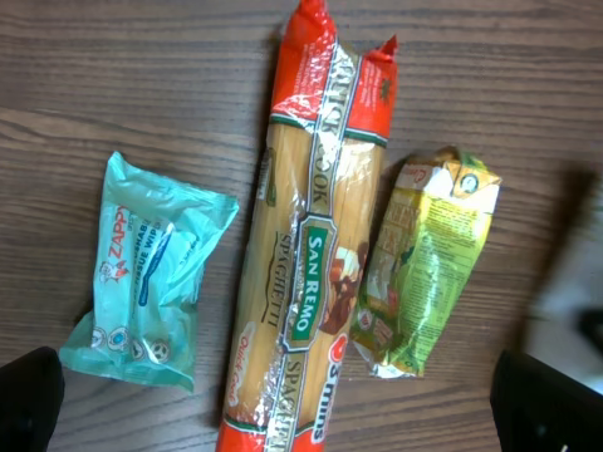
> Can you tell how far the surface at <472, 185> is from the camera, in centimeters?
~24.1 centimeters
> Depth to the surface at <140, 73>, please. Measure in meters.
~0.238 meters
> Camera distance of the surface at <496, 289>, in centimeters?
~32.3 centimeters
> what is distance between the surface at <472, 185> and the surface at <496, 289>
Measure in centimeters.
~12.1 centimeters
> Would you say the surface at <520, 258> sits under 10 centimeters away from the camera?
no
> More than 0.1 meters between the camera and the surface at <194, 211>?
yes
